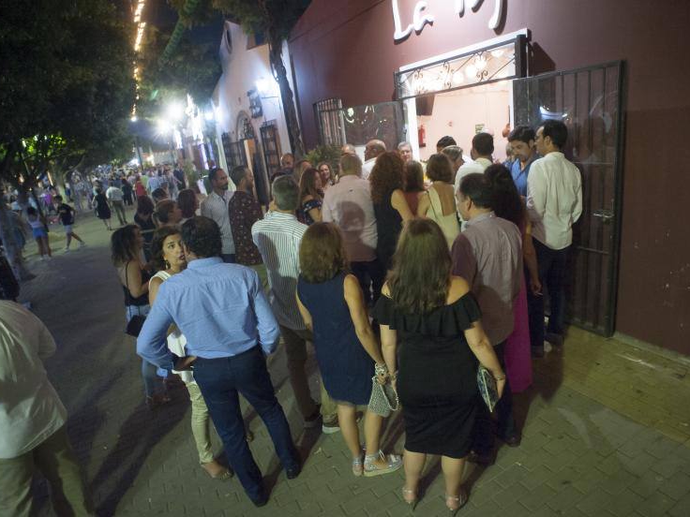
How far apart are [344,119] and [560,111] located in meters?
5.22

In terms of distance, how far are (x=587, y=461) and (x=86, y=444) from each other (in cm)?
397

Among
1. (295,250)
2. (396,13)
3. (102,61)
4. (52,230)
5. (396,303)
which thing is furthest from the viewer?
(52,230)

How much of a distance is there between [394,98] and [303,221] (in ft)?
9.85

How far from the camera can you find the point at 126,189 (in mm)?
20704

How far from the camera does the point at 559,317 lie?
4307 mm

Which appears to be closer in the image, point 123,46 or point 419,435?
point 419,435

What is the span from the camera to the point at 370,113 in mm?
7904

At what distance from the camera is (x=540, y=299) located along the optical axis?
3.94 metres

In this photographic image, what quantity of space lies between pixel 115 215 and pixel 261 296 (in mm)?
20529

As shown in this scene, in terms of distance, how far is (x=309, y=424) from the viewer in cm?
368

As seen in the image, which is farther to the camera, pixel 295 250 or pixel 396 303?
pixel 295 250

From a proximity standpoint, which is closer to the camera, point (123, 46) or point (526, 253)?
point (526, 253)

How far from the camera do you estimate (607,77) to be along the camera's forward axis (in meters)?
3.75

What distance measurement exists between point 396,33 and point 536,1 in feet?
8.82

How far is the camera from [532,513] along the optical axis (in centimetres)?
264

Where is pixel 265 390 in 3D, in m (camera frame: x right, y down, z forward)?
(-0.49, 0.82, 2.84)

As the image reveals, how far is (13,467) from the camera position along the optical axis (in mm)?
2427

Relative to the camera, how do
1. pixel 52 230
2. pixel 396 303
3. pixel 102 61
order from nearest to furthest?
pixel 396 303 < pixel 102 61 < pixel 52 230

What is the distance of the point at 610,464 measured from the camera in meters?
2.91

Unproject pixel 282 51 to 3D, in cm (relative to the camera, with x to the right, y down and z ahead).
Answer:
(-154, -510, 1121)

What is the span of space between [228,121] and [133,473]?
1736 cm

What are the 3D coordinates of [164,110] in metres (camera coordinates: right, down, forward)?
(-11.23, -9.19, 28.32)
